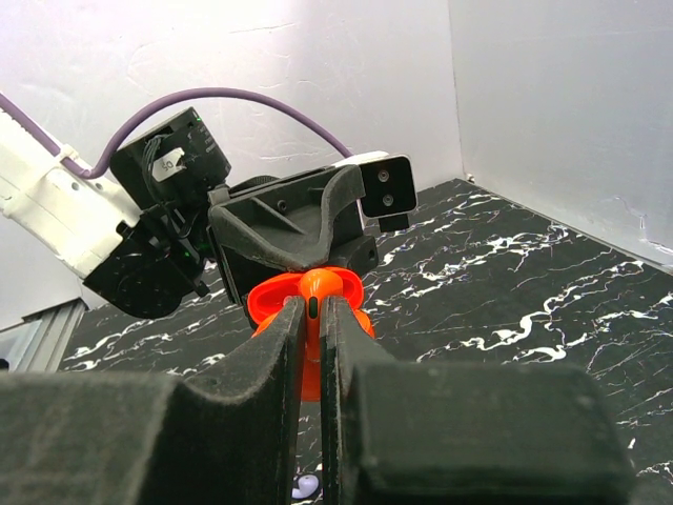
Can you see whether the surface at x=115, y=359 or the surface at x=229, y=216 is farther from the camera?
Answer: The surface at x=115, y=359, it's more distant.
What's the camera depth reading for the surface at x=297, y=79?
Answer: The camera is 0.660 m from the surface at x=297, y=79.
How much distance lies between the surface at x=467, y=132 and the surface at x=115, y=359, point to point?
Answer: About 0.682 m apart.
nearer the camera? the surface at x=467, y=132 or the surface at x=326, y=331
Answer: The surface at x=326, y=331 is nearer.
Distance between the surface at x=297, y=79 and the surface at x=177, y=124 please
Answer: roughly 0.435 m
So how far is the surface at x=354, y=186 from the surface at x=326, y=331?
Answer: About 0.169 m, straight-line.
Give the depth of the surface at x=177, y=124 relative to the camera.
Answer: The camera is 0.274 m from the surface at x=177, y=124.
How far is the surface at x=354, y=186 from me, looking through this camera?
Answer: About 0.262 m from the camera.
